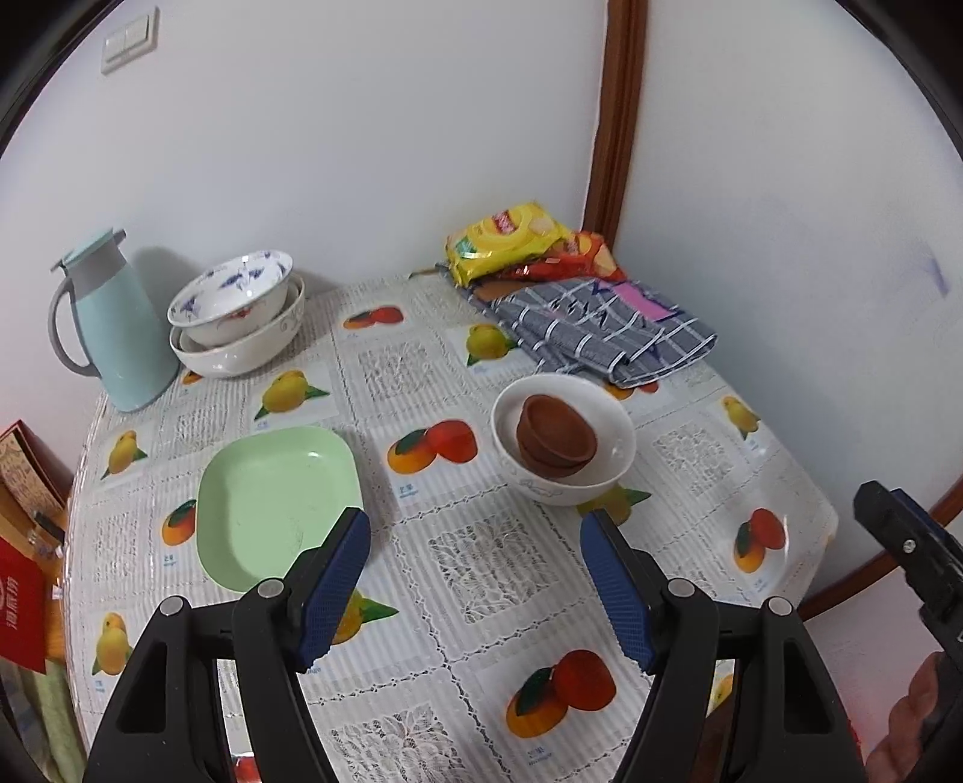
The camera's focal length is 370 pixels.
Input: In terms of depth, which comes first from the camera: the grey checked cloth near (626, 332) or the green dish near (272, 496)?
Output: green dish
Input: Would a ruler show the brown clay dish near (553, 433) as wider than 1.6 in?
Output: yes
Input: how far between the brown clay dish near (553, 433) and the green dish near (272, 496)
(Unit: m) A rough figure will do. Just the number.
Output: 0.25
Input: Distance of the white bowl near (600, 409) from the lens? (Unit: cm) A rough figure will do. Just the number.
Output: 32
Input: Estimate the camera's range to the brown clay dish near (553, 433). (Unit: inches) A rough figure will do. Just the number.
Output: 12
